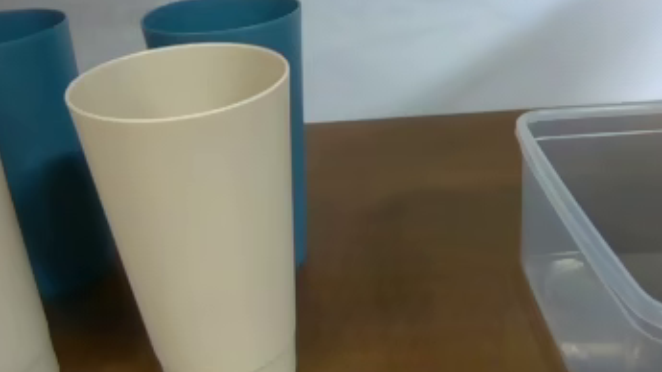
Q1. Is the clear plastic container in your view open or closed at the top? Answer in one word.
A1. Open

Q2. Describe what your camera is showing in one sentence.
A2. Two blue cups and two cream cups, some only partly in view, stand on the left of a brown surface, with a clear plastic container on the right and a pale background behind.

Q3. Has point column 446, row 215 got more than 90 cm of space between it and the camera? Return a boolean.
A3. False

Q4. I'm checking: point column 236, row 265 further than 40 cm from the camera? Return a boolean.
A4. False

Q5. Tell which is farther away: the bin located at column 603, row 275 or point column 609, row 154.
A5. The more distant is point column 609, row 154.

Q6. how much deeper in the frame is point column 563, row 252 than point column 189, row 152
Answer in centimetres.
A6. Roughly 7.1 cm farther from the camera.

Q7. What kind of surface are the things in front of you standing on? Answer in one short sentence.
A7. They are standing on a smooth brown surface that looks like a wooden tabletop.

